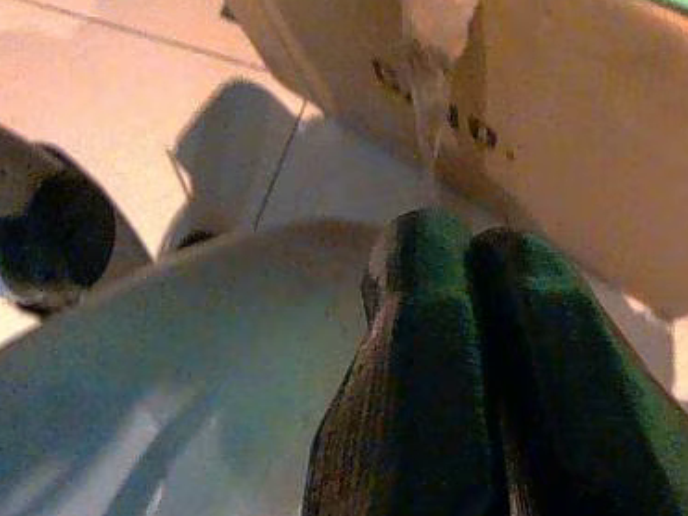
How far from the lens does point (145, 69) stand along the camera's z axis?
0.830m

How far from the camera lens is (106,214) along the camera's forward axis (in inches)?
19.92

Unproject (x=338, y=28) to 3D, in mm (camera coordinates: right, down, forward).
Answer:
(-3, -155, 501)

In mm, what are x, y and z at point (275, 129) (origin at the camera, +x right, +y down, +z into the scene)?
(-70, -134, 785)

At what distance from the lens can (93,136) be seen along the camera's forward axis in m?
0.821

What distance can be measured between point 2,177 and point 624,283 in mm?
514

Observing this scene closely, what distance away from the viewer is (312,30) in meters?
0.549

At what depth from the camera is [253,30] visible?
0.660 meters

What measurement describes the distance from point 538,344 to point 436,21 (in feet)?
1.091

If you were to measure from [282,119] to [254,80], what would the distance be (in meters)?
0.057

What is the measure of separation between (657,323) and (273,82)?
1.520 feet

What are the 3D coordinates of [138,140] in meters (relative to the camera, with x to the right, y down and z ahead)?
(-0.217, -0.125, 0.810)

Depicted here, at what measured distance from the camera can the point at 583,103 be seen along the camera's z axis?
0.377 m

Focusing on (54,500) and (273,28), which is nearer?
(54,500)

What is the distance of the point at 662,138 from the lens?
0.361 m

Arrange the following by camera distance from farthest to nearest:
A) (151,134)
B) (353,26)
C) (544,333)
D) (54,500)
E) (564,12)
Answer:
(151,134) → (353,26) → (564,12) → (54,500) → (544,333)

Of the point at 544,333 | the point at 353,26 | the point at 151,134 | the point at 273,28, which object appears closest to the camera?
the point at 544,333

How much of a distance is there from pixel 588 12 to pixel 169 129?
59.1 cm

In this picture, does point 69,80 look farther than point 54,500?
Yes

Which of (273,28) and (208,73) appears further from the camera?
(208,73)

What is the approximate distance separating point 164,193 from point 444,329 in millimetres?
749

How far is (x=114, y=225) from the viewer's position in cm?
51.5

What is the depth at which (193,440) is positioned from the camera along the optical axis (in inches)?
6.20
